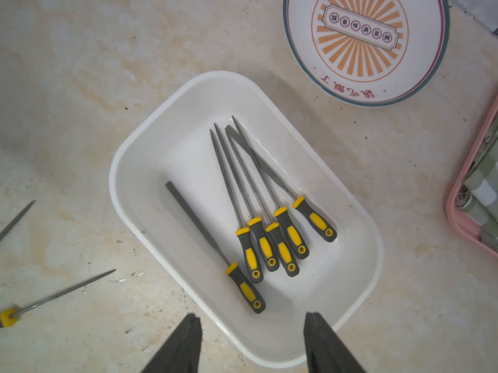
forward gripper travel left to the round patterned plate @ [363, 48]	24 cm.
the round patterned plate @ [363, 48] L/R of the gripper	Right.
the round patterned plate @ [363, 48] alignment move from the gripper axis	Right 13 cm, then up 12 cm.
